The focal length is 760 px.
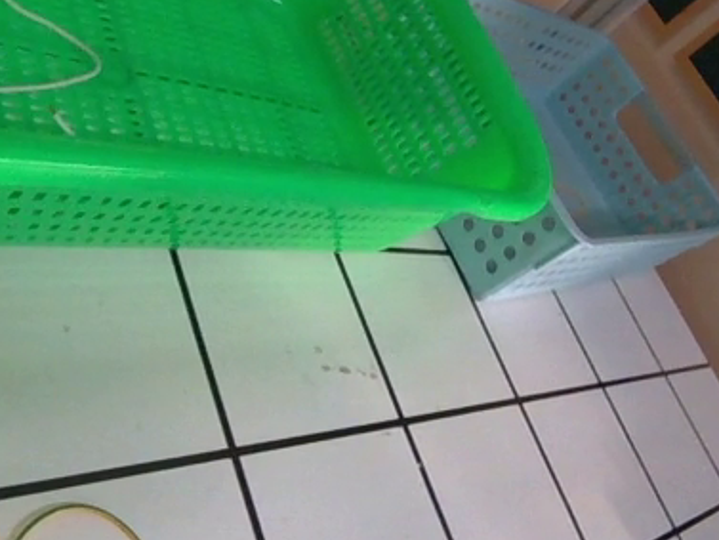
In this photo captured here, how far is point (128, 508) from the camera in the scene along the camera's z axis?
0.844 ft

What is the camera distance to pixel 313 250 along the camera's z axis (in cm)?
39.0

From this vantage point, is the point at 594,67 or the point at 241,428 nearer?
the point at 241,428

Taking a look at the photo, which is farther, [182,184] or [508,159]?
[508,159]

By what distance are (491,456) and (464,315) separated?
0.09 m

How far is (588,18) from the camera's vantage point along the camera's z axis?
30.96 inches

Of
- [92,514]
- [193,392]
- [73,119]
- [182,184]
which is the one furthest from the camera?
[73,119]

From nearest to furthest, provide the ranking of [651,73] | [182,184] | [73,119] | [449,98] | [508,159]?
[182,184], [73,119], [508,159], [449,98], [651,73]

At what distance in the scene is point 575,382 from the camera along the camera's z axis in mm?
486

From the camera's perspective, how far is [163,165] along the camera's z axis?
0.21 meters

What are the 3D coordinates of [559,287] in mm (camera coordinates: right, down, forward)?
(139, 12, 526)

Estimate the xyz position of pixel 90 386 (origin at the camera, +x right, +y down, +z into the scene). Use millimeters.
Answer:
(-97, 42, 272)

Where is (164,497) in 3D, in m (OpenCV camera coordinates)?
(-0.069, 0.081, 0.267)

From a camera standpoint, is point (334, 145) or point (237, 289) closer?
point (237, 289)

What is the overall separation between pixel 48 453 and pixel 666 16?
719 millimetres

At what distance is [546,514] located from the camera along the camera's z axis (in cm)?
39.8

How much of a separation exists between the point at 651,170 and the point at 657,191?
0.02m

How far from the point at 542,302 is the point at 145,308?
11.71 inches

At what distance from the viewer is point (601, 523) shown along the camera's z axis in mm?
425

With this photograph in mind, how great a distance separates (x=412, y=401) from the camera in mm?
379

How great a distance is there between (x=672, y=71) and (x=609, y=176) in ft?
0.52

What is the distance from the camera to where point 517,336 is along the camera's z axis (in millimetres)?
471

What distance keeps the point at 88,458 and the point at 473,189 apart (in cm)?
18.3
